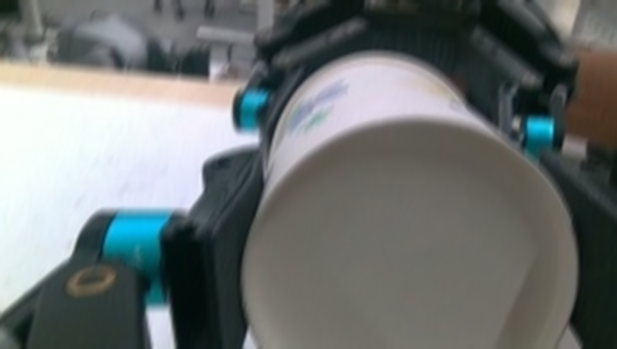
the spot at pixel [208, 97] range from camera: 55.9 cm
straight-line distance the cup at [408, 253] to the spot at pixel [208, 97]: 50.5 cm
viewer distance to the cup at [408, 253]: 7.8 cm
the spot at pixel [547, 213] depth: 7.7 cm
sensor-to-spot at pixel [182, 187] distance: 39.1 cm
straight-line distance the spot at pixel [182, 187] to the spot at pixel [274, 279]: 32.3 cm
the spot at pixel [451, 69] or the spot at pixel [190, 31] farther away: the spot at pixel [190, 31]
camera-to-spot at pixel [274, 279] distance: 8.1 cm
